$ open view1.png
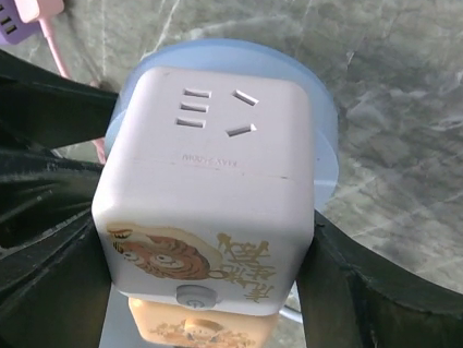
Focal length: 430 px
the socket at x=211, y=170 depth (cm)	10.9
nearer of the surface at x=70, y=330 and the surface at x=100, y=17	surface at x=70, y=330
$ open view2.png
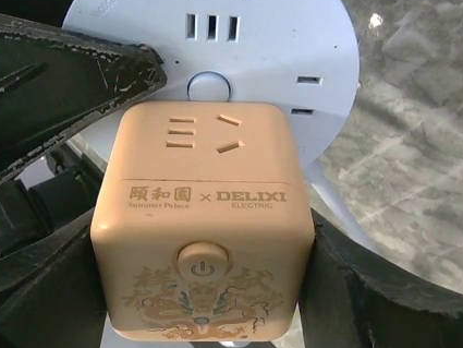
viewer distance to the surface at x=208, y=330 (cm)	12.6
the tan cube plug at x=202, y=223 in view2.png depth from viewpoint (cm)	10.3
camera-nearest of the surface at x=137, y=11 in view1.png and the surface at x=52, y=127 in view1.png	surface at x=52, y=127 in view1.png
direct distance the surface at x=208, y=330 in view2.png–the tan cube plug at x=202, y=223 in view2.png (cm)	4.1
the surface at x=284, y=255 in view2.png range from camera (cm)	10.8
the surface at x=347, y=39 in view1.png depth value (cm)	23.5
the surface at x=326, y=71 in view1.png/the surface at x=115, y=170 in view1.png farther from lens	surface at x=326, y=71 in view1.png
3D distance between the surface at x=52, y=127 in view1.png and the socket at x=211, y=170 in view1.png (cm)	12.9
